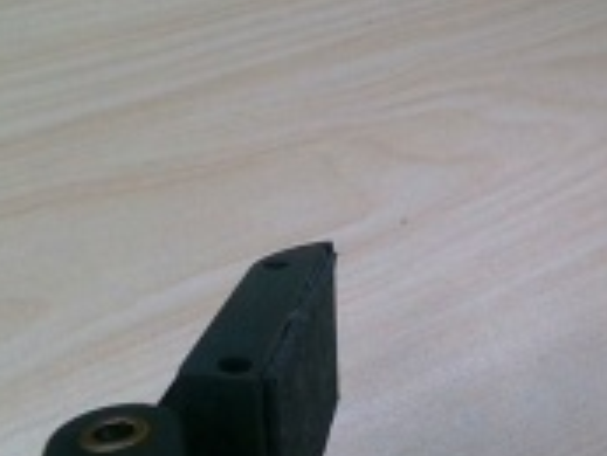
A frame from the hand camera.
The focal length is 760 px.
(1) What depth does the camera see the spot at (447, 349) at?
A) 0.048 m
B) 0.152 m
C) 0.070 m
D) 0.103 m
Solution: B)
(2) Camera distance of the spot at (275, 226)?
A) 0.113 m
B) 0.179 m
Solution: B)
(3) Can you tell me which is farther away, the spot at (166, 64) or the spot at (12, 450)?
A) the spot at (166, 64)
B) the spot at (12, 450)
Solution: A)
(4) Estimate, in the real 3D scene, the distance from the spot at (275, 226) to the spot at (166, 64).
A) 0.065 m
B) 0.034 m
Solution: A)
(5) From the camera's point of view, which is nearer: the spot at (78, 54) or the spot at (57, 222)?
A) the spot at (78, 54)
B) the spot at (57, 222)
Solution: B)
